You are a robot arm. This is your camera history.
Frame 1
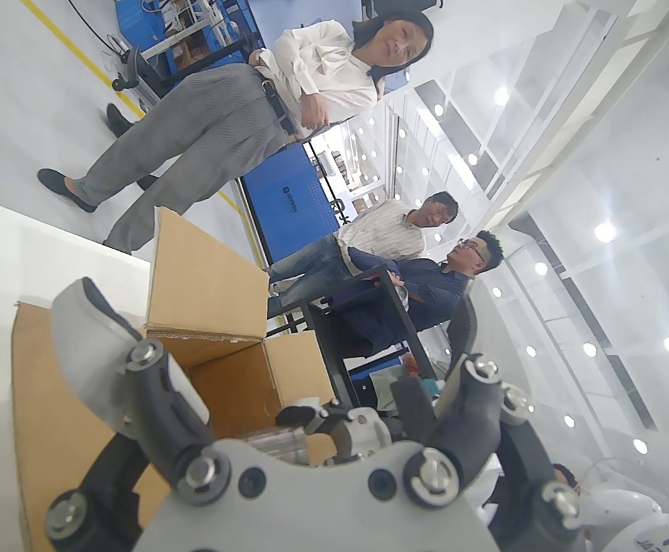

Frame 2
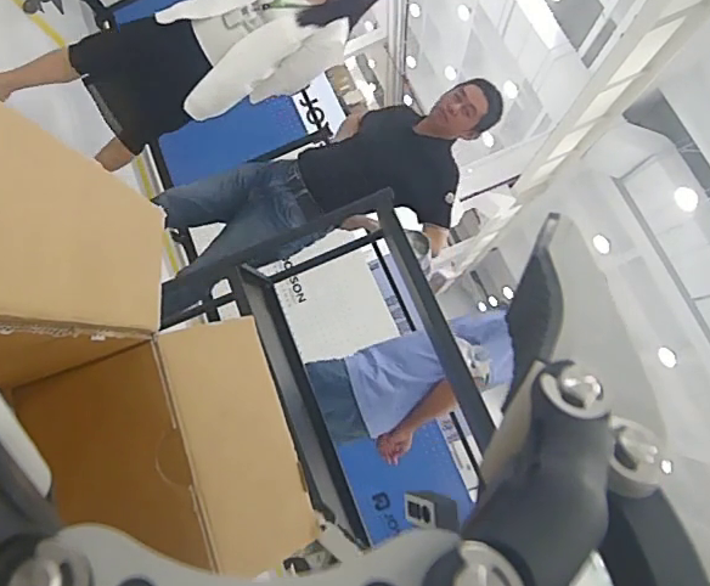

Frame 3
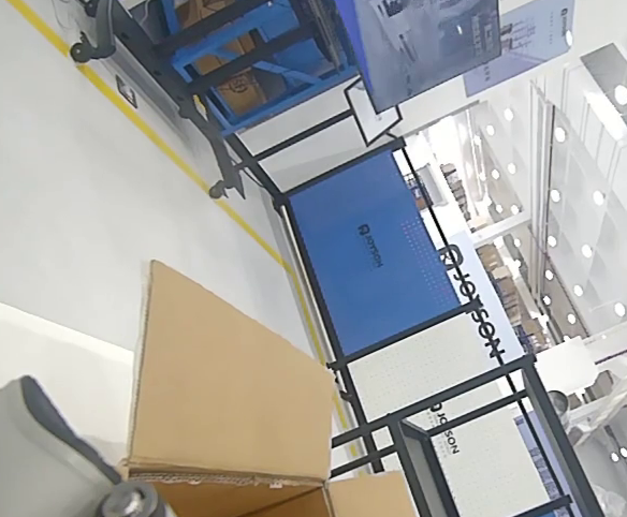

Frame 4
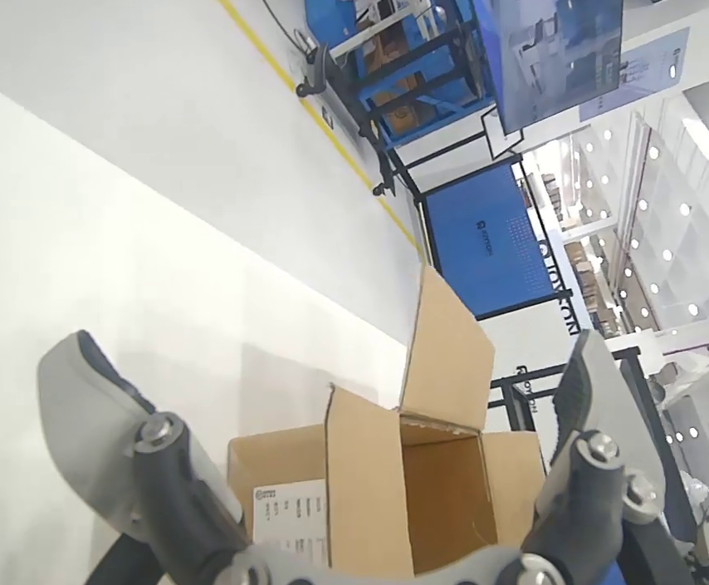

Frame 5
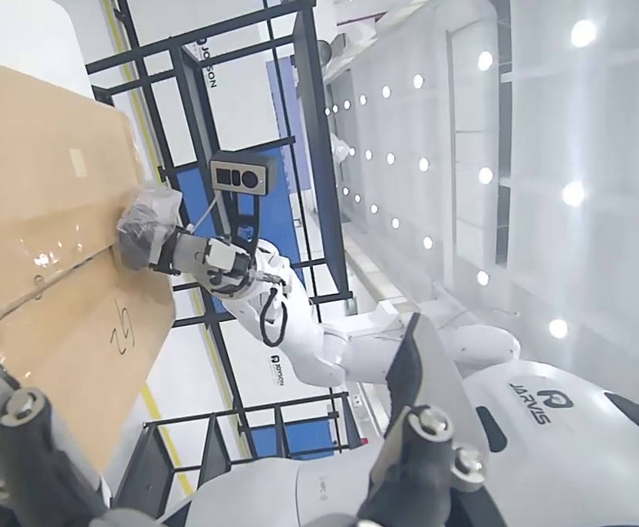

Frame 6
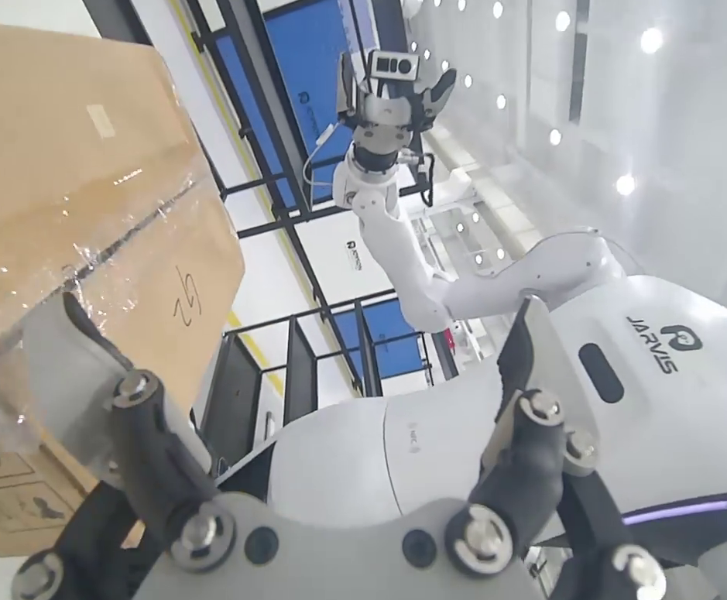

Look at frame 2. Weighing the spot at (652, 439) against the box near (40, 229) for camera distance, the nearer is the spot at (652, 439).
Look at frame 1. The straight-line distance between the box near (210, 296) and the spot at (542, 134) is 18 feet.
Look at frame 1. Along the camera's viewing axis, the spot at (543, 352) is 19 feet out.
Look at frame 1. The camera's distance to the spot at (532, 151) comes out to 15 feet.
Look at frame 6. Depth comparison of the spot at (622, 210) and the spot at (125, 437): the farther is the spot at (622, 210).
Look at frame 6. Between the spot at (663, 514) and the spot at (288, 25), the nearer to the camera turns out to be the spot at (663, 514).
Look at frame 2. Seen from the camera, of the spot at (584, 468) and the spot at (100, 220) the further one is the spot at (100, 220).
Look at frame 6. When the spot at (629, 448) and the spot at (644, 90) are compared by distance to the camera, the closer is the spot at (629, 448).
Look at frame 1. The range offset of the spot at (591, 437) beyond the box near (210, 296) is 16 feet.
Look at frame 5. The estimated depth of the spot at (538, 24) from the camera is 17 feet.
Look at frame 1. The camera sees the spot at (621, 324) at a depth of 15 feet.
